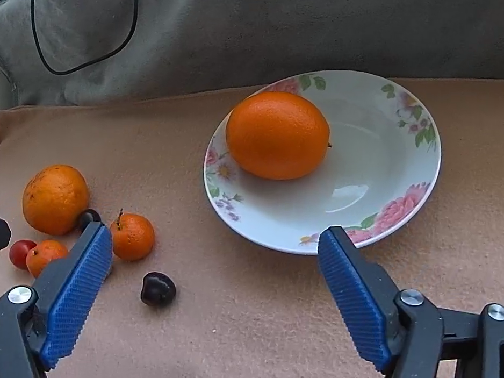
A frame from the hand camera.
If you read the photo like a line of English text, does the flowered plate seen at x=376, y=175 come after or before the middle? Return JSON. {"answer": "after"}
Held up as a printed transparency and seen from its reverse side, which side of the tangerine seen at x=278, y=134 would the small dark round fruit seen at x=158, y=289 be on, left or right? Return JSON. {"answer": "right"}
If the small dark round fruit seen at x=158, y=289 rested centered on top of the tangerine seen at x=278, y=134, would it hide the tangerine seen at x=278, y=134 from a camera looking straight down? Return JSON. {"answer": "no"}
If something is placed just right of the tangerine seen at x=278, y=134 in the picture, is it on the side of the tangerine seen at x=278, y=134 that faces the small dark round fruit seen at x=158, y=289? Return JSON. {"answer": "no"}
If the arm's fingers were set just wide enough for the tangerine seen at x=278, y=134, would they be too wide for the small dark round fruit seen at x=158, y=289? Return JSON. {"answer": "yes"}
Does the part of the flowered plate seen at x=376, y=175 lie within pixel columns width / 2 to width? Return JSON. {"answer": "yes"}
